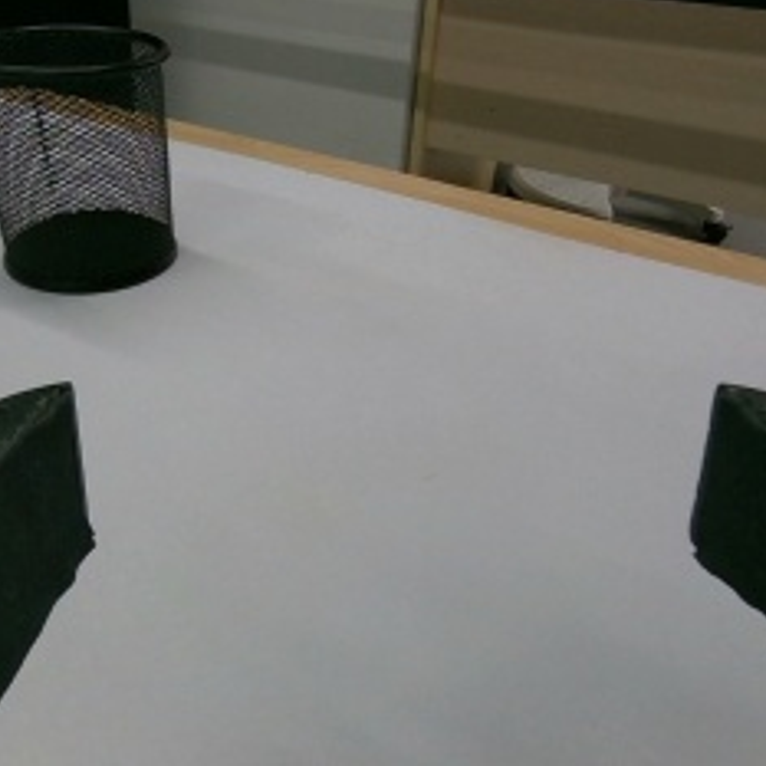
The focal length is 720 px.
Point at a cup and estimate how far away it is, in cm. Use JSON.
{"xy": [67, 90], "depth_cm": 27.5}
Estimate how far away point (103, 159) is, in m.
0.297
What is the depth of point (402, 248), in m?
0.382
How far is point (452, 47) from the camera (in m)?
1.380
